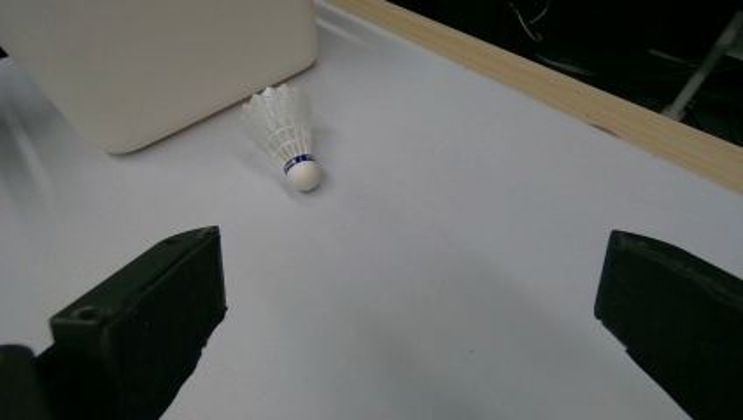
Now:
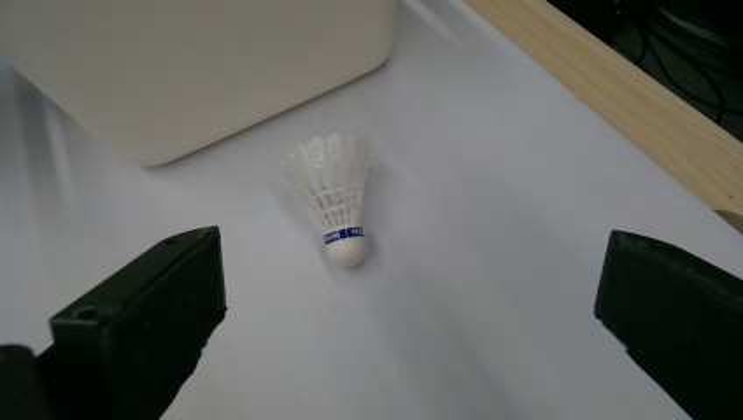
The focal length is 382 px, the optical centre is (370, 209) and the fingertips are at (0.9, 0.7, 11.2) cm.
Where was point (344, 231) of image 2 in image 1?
[299, 158]
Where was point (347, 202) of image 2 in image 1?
[299, 136]
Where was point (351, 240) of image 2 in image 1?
[306, 163]
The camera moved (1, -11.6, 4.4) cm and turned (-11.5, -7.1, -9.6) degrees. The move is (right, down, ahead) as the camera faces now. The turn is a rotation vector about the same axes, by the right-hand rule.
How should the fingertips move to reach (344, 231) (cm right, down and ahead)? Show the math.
In image 1: (299, 158)
Lens distortion: small
Corrected for the turn = (299, 158) rotated by (11.5, 7.1, 9.6) degrees = (361, 70)
Shift in y = 70 - 231 = -161 px
Pixels from centre = 70 - 209 = -139 px
Depth = (focal length × move down - pixels from centre × move ahead) / shift = (382 × (-11.6) - (-139) × 4.4) / (-161) = (-4431.2 - (-611.6)) / (-161) = -3819.6 / (-161) = 23.7 cm
Right of the camera = (x - centre x) × depth / focal length = (344 - 370) × 23.7 / 382 = -1.6 cm
Down from the camera = (y - centre y) × depth / focal length = (231 - 209) × 23.7 / 382 = 1.4 cm
Offset = (right, down, depth) - fingertips = (-1.6, 1.4, 23.7) - (0.9, 0.7, 11.2) = (-2.5, 0.7, 12.5) cm
If I closed now, would that point be between the fingertips? no
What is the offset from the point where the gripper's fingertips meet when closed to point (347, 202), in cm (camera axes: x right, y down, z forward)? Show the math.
In image 1: (299, 136)
Lens distortion: small
Corrected for the turn = (299, 136) rotated by (11.5, 7.1, 9.6) degrees = (364, 46)
Shift in y = 46 - 202 = -156 px
Pixels from centre = 46 - 209 = -163 px
Depth = (focal length × move down - pixels from centre × move ahead) / shift = (382 × (-11.6) - (-163) × 4.4) / (-156) = (-4431.2 - (-717.2)) / (-156) = -3714 / (-156) = 23.8 cm
Right of the camera = (x - centre x) × depth / focal length = (347 - 370) × 23.8 / 382 = -1.4 cm
Down from the camera = (y - centre y) × depth / focal length = (202 - 209) × 23.8 / 382 = -0.4 cm
Offset = (right, down, depth) - fingertips = (-1.4, -0.4, 23.8) - (0.9, 0.7, 11.2) = (-2.3, -1.1, 12.6) cm
If I closed now, would that point be between the fingertips? no
